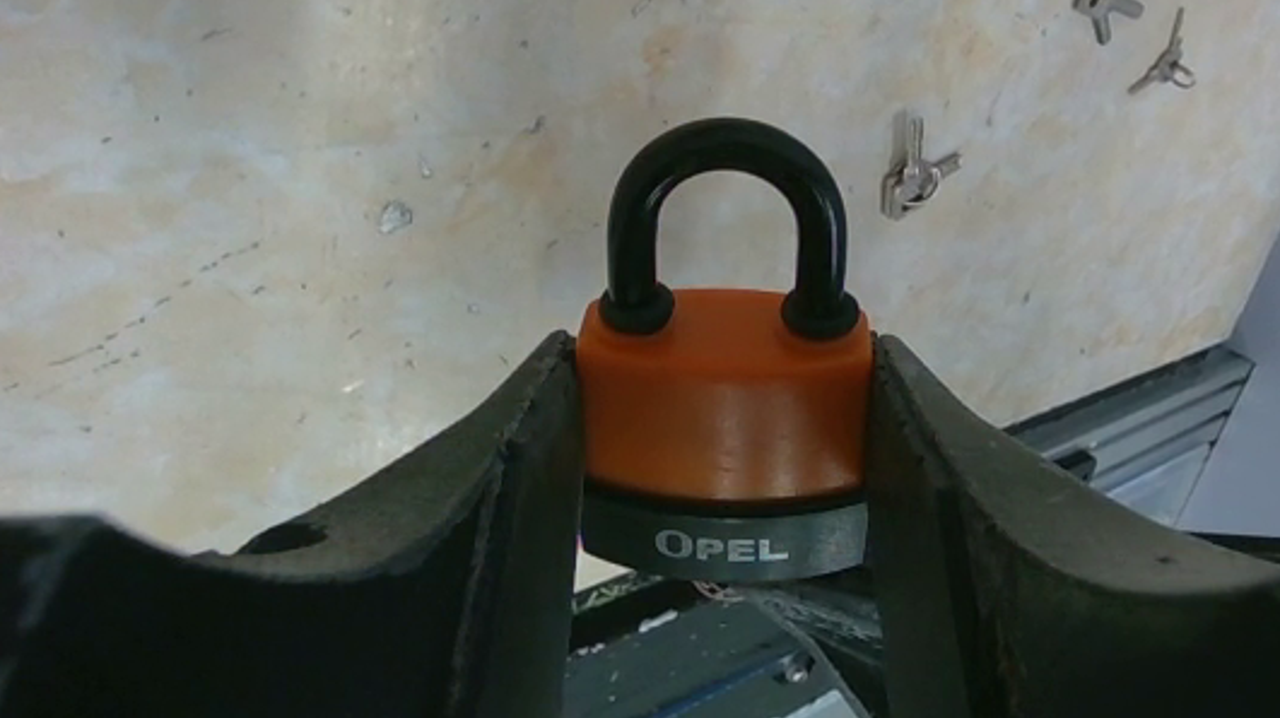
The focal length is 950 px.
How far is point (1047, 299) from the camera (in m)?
0.47
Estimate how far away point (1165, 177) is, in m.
0.49
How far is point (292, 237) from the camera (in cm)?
22.5
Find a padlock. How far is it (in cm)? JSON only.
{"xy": [724, 393], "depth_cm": 12.8}
